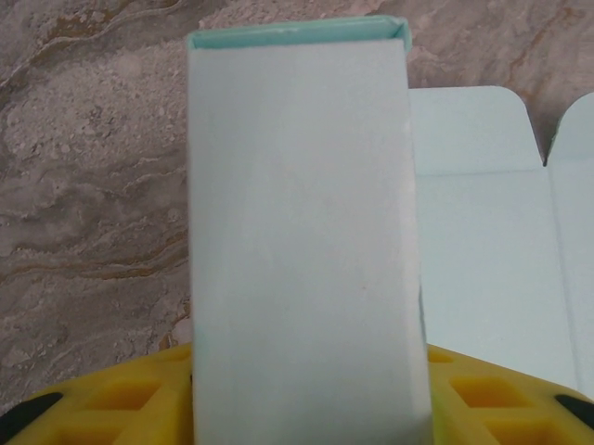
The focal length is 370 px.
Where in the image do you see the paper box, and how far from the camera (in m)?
[302, 232], 0.060 m

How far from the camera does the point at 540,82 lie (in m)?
0.179

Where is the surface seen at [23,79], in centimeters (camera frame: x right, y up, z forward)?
(-12.8, 6.6, 16.6)

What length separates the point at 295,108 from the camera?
61 mm

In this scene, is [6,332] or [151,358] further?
[6,332]

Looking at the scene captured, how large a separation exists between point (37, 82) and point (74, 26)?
0.032m

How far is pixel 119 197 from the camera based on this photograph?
16.3cm

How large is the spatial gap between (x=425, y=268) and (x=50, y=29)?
20.7 centimetres

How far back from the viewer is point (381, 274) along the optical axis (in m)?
0.060

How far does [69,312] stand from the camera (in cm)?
15.6

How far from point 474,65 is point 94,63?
0.599ft

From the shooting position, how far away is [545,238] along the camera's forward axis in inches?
6.73

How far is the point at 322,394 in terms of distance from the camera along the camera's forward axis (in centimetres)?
5.9

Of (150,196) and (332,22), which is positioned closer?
(332,22)

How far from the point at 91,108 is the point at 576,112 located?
233mm

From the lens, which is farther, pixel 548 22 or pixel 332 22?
pixel 548 22

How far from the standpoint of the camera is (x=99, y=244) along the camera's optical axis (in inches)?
6.30

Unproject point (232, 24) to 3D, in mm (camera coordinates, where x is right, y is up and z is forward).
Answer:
(-33, 95, 174)
